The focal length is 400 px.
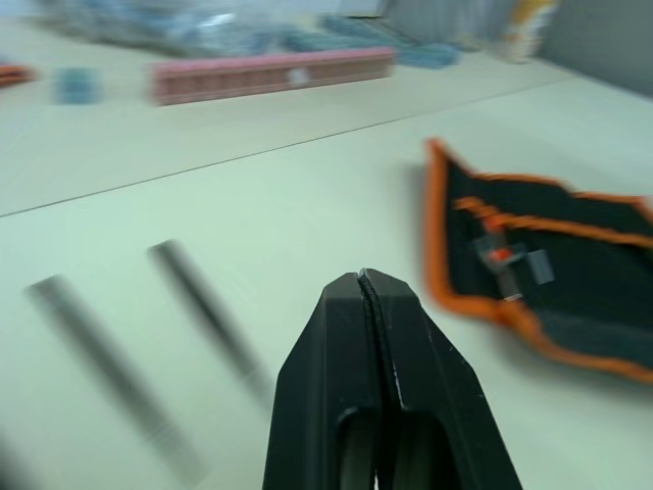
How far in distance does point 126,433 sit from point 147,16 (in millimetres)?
417

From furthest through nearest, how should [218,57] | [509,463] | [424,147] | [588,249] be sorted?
[218,57]
[424,147]
[588,249]
[509,463]

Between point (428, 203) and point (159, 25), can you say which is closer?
point (428, 203)

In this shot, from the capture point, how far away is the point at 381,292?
7.9 centimetres

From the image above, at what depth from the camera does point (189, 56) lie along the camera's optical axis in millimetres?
424

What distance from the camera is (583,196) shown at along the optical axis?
0.302 m

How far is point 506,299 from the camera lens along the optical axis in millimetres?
211

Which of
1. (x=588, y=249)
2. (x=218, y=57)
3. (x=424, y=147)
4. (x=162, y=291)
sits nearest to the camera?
(x=162, y=291)

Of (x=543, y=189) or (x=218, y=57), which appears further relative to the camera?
(x=218, y=57)

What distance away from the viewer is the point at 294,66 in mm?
381

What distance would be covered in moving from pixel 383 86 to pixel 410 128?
101 mm

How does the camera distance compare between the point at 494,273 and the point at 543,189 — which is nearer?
the point at 494,273

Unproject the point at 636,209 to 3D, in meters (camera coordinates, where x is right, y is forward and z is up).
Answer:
(0.234, 0.299, 0.026)

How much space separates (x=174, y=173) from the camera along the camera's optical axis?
26.2 centimetres

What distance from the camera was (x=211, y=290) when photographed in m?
0.189

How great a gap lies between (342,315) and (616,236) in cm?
27.5

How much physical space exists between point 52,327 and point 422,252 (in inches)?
7.16

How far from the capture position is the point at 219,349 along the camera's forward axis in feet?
0.546

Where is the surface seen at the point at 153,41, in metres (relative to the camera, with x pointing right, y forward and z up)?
(-0.180, 0.415, 0.212)

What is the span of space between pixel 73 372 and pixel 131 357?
0.020 meters

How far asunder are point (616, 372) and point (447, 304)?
7.9 centimetres

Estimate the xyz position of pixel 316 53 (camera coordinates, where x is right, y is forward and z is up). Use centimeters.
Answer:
(-0.9, 39.9, 19.0)

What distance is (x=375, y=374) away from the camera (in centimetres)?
6.2
